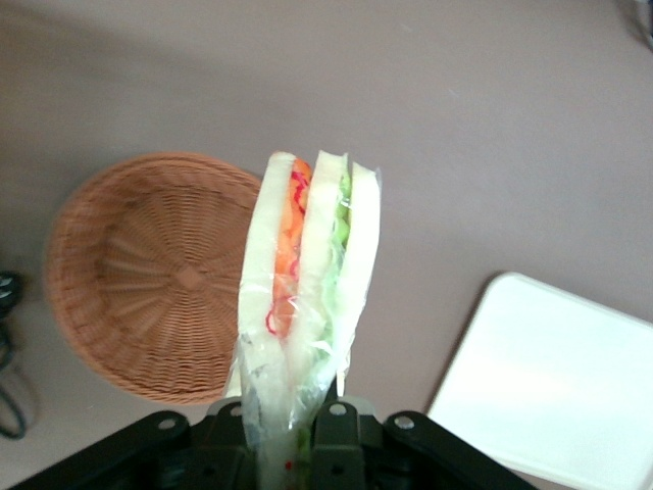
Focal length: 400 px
Prompt: Need depth of the point at (66,378) from the camera. Round it. Reply in plain English.
Response: The distance between the camera and the point at (66,378) comes out to 20 inches.

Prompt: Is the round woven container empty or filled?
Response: It appears empty.

Prompt: For this image, determine the depth of the point at (585,184). Round it. Reply in plain English.
Response: The point at (585,184) appears at a camera distance of 20 inches.

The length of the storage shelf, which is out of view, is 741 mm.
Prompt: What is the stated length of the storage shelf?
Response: 741 mm

Prompt: please estimate depth for the basket @ (143,276)
Round it. Reply in plain English.
Response: The estimated depth of the basket @ (143,276) from the camera is 19 inches.

Prompt: For this image, determine the depth of the sandwich @ (306,296). Round it. Reply in plain English.
Response: The distance from the camera to the sandwich @ (306,296) is 5 inches.

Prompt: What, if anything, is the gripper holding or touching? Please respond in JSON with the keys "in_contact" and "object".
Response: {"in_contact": true, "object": "wrapped sandwich"}

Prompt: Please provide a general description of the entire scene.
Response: A wrapped sandwich with visible fillings is positioned at a black gripper above a plain greyish surface. A round brown wicker basket lies to the left, and a white, rounded-corner flat object lies to the right. Part of a black item with a cable is visible at the left edge.

